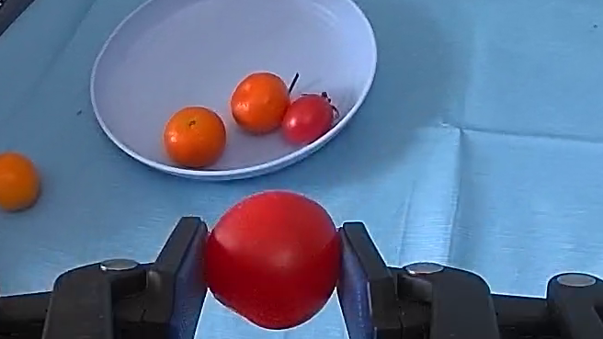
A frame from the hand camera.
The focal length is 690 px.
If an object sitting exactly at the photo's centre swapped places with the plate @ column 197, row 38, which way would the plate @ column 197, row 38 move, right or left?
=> right
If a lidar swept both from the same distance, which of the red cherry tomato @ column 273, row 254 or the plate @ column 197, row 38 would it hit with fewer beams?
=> the red cherry tomato
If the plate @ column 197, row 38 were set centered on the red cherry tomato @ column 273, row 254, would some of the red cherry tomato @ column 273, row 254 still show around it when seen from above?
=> no
